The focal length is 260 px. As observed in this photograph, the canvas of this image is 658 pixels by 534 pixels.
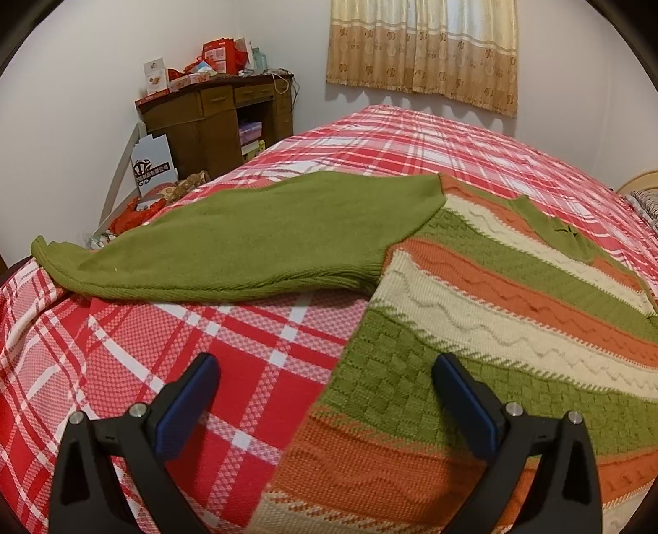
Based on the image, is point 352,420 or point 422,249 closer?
point 352,420

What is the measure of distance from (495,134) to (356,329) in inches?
48.00

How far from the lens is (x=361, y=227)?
6.51 inches

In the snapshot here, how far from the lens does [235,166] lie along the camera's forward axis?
1.476 metres

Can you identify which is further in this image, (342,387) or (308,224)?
(308,224)

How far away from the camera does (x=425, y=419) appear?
85 mm

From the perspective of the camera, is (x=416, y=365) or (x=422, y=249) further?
(x=422, y=249)

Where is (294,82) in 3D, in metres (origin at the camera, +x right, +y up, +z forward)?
(-0.283, 1.602, 1.790)

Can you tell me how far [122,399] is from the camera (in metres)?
0.082

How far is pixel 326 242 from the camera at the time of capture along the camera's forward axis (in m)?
0.153

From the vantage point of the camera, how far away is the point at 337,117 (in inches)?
75.50

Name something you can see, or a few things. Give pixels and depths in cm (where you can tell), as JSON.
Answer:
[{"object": "brown wooden desk", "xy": [222, 117], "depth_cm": 121.8}, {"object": "curtain", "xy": [423, 41]}, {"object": "red plaid bed", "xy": [184, 352], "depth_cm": 10.6}, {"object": "knitted sweater", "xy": [478, 305], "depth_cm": 12.8}]

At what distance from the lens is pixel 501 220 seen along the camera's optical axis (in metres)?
0.208

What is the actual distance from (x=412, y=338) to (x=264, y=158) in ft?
1.132

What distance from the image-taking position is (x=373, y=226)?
0.546ft

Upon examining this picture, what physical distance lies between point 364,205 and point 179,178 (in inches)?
63.37

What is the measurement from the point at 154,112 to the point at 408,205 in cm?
169.8

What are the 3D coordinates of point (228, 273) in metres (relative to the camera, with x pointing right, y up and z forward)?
(-0.058, -0.003, 0.140)
